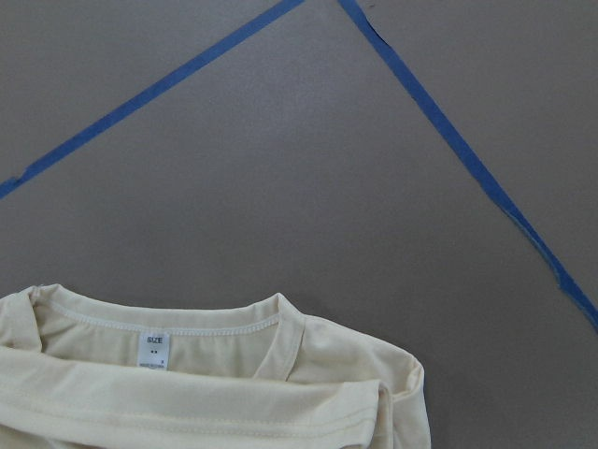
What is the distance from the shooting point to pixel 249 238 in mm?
282

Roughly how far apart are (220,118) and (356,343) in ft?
0.576

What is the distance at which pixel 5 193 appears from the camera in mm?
310

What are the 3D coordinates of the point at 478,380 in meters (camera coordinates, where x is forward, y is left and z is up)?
(0.249, -0.103, -0.091)

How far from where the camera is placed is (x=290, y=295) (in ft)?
0.892

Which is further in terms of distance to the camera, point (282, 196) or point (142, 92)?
point (142, 92)

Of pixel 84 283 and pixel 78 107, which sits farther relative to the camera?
pixel 78 107

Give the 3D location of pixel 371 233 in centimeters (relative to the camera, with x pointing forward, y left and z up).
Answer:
(27.3, -4.5, -0.6)

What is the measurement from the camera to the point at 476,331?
0.834 ft

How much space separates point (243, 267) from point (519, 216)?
0.174 metres

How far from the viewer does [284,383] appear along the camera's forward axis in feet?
0.806

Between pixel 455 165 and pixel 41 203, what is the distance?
284 millimetres

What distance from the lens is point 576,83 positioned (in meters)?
0.273

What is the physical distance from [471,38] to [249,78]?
0.498ft

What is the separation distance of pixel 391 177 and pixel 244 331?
134 mm

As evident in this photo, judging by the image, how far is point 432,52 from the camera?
0.290 metres

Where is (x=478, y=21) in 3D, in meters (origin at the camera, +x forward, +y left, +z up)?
(0.289, -0.120, 0.135)

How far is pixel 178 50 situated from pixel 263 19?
0.214 feet

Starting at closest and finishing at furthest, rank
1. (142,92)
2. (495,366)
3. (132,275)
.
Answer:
(495,366), (132,275), (142,92)

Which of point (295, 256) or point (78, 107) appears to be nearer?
point (295, 256)

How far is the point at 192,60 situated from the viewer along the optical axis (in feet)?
1.022

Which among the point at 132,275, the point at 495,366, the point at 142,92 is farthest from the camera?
the point at 142,92

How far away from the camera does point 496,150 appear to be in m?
0.272
